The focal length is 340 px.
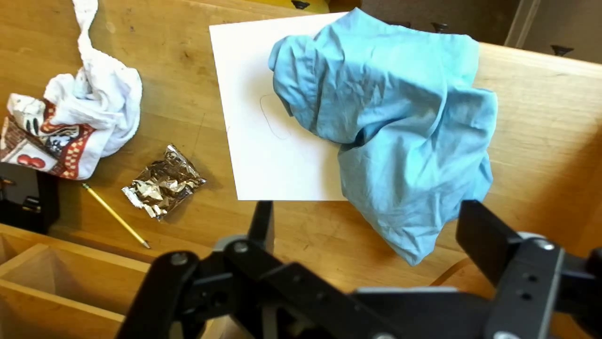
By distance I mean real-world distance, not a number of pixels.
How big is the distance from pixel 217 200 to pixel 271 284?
54.3 centimetres

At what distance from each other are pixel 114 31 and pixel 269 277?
57.1cm

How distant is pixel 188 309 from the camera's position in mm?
103

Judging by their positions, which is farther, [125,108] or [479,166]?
[125,108]

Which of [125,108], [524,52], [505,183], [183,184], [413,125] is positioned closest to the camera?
[413,125]

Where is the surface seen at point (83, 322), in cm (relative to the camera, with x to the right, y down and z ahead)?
(-26.2, 17.9, 41.2)

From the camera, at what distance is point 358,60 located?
0.376m

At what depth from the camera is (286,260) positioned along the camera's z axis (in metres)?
0.634

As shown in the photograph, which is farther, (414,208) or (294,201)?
(294,201)

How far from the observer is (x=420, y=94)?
38.1 cm

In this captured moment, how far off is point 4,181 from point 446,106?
29.73 inches

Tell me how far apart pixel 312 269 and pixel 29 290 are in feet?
1.347

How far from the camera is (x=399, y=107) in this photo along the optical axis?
396 mm

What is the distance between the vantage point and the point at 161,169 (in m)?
0.600

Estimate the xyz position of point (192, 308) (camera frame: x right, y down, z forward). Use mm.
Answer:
(-35, 43, 109)

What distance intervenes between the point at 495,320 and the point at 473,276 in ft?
1.784

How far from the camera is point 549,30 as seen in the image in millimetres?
1191

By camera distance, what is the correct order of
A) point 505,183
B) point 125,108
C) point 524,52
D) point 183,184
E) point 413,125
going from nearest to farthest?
point 413,125
point 524,52
point 505,183
point 125,108
point 183,184

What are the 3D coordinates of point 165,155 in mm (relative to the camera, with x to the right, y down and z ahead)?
(-229, -28, 576)

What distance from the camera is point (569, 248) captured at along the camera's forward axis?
0.498 metres

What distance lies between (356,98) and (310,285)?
337mm

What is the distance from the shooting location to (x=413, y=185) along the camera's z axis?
42.3 cm

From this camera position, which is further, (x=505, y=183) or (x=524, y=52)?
(x=505, y=183)
